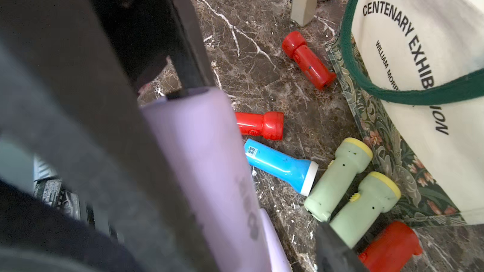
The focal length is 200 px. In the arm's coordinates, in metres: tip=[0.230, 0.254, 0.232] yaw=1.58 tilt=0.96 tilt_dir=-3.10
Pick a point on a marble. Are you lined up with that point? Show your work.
Marble: pixel (476, 262)
Where the gripper would land, going straight down: (251, 234)
Gap right in the picture ≈ 0.287 m
Gap up in the picture ≈ -0.025 m
Picture right, in the arm's axes = (cos(yaw), sin(yaw)) = (cos(1.58), sin(1.58)) = (-0.009, 1.000)
Picture up, in the arm's axes = (-sin(yaw), cos(yaw)) = (-1.000, -0.009)
Move = gap right × picture right + gap up × picture up = 0.287 × (-0.009, 1.000) + (-0.025) × (-1.000, -0.009) = (0.022, 0.287) m
New position = tip + move = (0.230, 0.254) + (0.022, 0.287) = (0.252, 0.541) m
Length of the move = √(0.022² + 0.287²) = 0.288 m
Lined up (within 0.02 m)? 0.288 ≥ 0.02, so no
